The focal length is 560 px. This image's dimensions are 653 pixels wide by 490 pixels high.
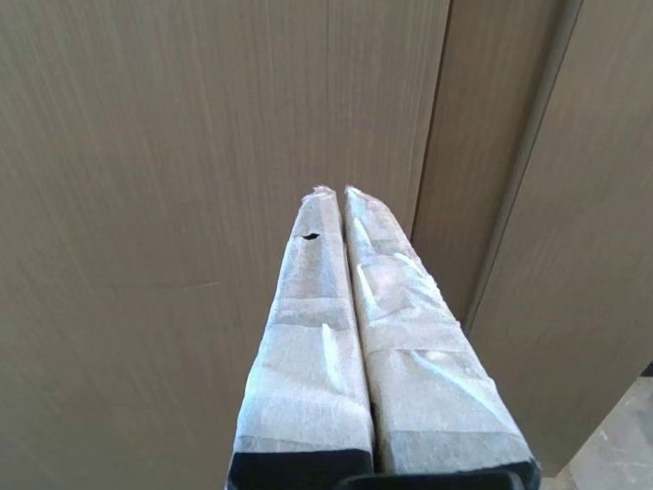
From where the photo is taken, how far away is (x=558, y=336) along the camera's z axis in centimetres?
51.4

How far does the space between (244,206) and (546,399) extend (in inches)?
17.01

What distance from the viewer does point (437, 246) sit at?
44.7 cm

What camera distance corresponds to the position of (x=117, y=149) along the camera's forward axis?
0.946ft

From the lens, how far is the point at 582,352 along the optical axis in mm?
533

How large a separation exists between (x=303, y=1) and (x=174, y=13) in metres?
0.056

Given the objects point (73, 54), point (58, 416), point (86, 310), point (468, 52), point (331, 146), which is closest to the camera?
point (73, 54)

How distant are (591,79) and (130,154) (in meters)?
0.261

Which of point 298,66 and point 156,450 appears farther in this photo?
point 156,450

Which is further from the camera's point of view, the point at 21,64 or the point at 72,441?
the point at 72,441

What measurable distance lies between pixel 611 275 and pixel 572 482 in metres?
0.422

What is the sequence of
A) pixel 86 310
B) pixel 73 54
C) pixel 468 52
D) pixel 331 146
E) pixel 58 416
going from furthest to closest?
1. pixel 58 416
2. pixel 86 310
3. pixel 468 52
4. pixel 331 146
5. pixel 73 54

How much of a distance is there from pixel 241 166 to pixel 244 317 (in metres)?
0.135

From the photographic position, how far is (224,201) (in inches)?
12.41

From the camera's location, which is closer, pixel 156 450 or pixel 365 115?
pixel 365 115

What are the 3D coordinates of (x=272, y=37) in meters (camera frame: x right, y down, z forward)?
(-0.025, -0.092, 0.246)

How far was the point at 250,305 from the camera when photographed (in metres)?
0.385

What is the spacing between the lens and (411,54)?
25.3cm

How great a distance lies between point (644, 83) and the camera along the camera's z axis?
13.00 inches

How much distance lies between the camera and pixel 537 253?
0.434 meters

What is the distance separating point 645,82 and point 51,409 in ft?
1.716

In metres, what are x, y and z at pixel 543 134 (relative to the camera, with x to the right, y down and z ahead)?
(0.133, -0.068, 0.354)

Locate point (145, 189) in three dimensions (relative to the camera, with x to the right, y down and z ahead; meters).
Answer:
(-0.102, -0.031, 0.308)
